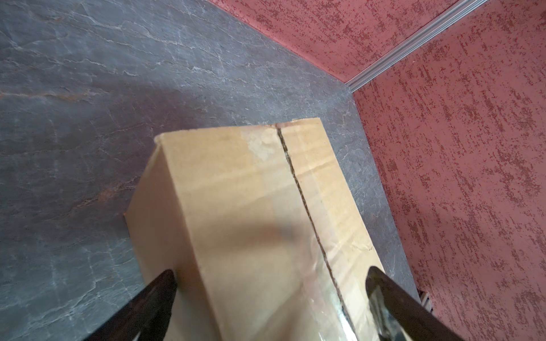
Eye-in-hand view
<question>Looking at the image, is the box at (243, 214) situated on the gripper's left or right?
1: left
2: right</question>
<answer>1</answer>
<question>How deep is the box relative to the fingertips, in the gripper's pointing direction?</question>
<answer>1.9 cm</answer>
<question>Seen from my wrist camera, is the box above or below my line, and how far?
1: 2.3 cm down
2: 2.3 cm up</question>
<answer>2</answer>
